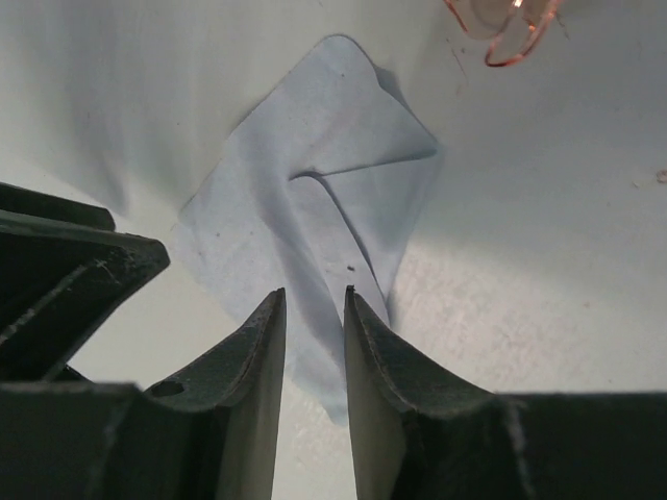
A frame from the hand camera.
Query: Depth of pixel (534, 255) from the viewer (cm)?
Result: ~15.6 centimetres
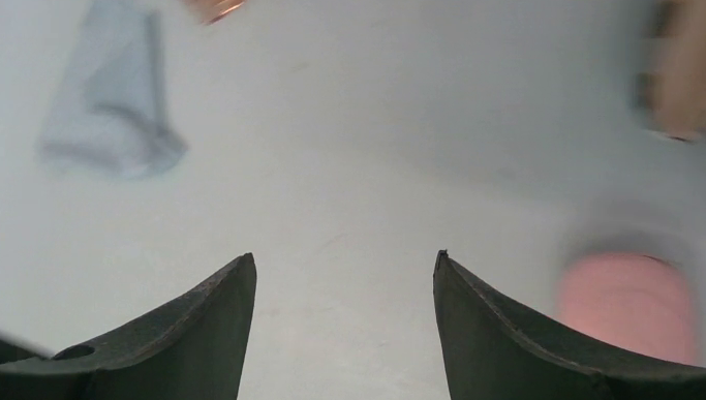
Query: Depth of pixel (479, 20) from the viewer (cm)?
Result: ~26.5 centimetres
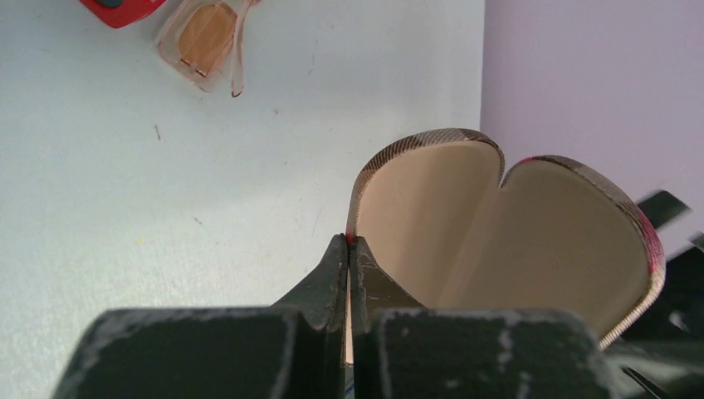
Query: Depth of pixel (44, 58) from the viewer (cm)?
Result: ~19.0 centimetres
